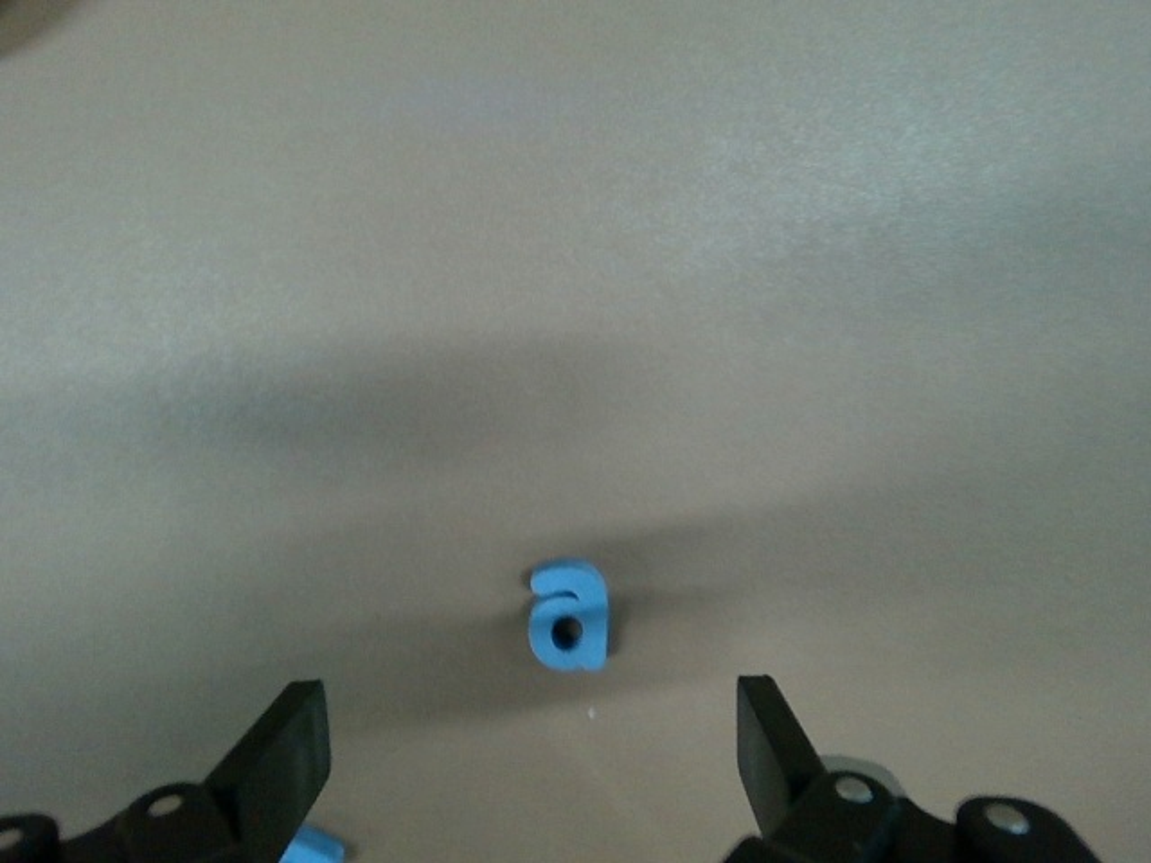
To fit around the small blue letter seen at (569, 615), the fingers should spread 23 mm.
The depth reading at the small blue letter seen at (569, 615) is 209 mm.
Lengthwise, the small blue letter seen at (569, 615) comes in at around 34 mm.
